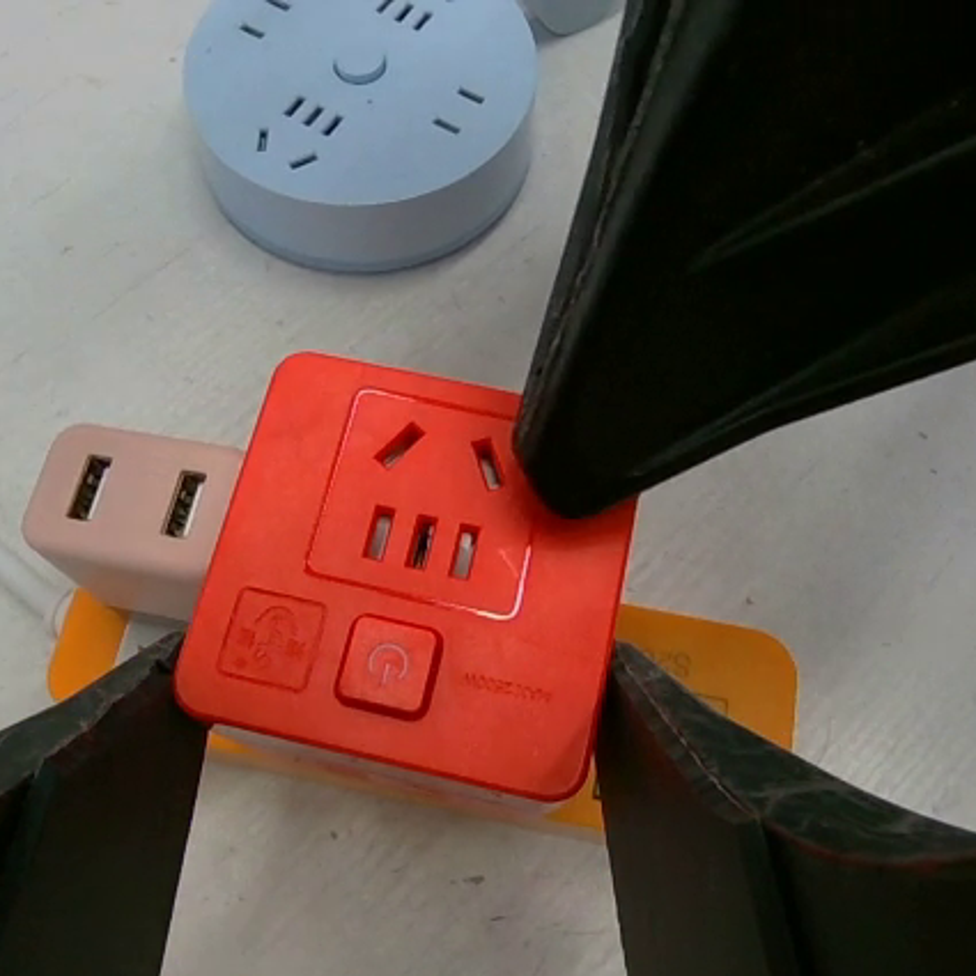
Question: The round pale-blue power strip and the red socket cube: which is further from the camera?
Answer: The round pale-blue power strip is the farther one.

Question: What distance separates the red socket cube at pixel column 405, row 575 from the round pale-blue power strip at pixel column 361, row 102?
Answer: That's roughly 17.6 cm.

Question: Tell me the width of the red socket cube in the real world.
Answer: 5.8 cm

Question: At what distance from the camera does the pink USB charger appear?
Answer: Somewhere near 15.6 cm.

